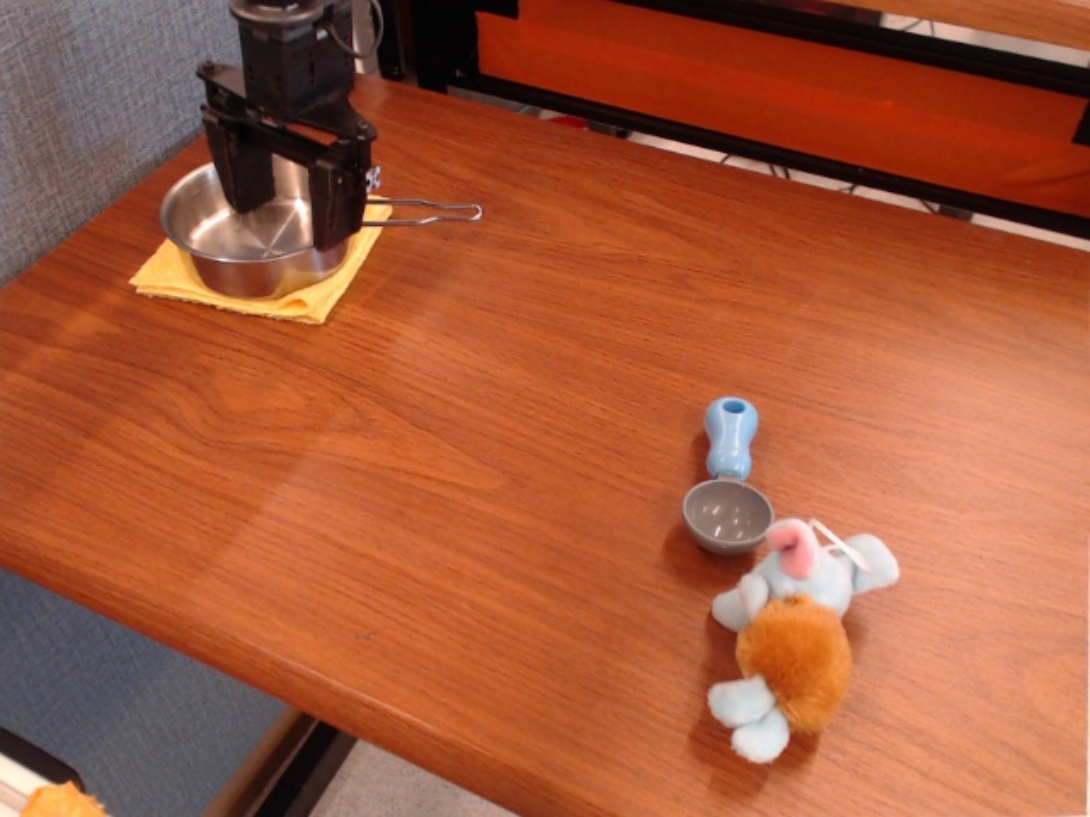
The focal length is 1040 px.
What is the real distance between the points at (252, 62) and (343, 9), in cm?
4.7
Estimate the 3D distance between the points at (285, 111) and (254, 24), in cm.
4.2
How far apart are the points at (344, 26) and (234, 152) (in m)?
0.082
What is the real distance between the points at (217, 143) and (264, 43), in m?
0.068
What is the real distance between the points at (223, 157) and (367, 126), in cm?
8.3
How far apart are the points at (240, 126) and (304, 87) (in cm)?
5.0
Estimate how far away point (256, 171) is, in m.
0.516
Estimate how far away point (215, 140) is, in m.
0.493
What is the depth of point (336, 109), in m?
0.471
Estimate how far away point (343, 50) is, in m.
0.473
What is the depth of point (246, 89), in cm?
46.7
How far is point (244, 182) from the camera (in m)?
0.512
